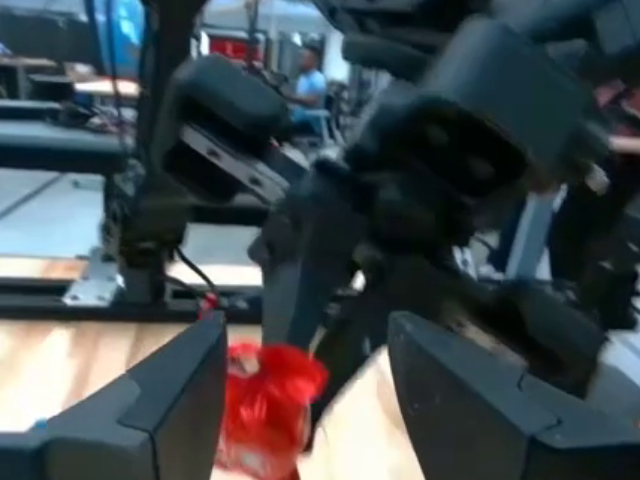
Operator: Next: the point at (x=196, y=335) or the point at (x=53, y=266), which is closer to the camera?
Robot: point at (x=196, y=335)
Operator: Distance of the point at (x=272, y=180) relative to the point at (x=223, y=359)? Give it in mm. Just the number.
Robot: 108
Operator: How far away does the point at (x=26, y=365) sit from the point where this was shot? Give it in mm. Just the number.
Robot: 431
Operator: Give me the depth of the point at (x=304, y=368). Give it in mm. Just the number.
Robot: 130
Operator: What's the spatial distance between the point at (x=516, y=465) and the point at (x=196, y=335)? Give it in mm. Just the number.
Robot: 55
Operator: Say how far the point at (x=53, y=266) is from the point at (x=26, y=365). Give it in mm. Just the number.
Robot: 224
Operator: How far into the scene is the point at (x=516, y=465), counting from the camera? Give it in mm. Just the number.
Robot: 64
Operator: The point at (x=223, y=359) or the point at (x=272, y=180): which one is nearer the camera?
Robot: point at (x=223, y=359)
